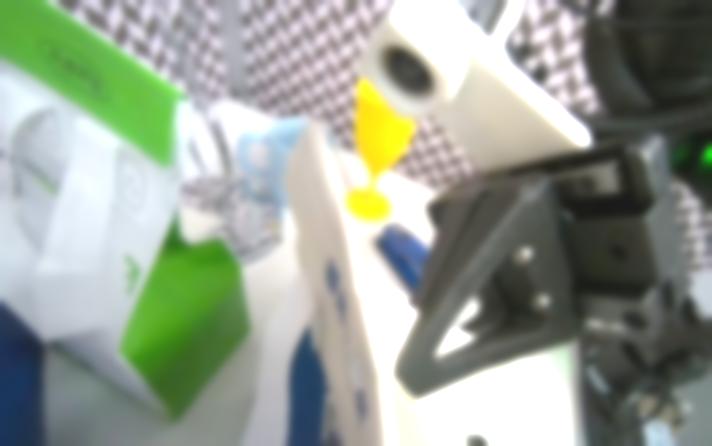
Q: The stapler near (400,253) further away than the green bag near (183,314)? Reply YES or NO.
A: YES.
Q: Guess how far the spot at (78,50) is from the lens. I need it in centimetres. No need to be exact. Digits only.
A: 16
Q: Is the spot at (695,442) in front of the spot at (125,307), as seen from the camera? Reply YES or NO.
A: NO.
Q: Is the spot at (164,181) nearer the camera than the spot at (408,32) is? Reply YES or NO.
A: NO.
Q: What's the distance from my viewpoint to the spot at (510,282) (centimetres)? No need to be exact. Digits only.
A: 13
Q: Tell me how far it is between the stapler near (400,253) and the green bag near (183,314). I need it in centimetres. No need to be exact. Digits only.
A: 27
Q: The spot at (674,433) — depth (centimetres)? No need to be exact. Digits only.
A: 32
